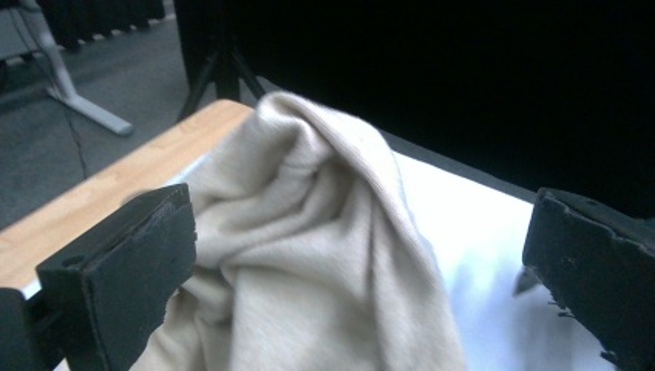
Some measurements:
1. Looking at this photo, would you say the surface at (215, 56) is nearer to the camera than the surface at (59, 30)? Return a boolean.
true
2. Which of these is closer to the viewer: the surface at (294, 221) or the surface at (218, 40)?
The surface at (294, 221) is closest.
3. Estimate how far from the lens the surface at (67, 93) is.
Somewhere near 1.56 m.
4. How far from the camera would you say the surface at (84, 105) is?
It's 1.55 m away.
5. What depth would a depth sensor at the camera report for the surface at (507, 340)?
Somewhere near 0.31 m.
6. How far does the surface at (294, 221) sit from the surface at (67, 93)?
Roughly 1.88 m.
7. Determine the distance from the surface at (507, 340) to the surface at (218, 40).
1.45 m or so.
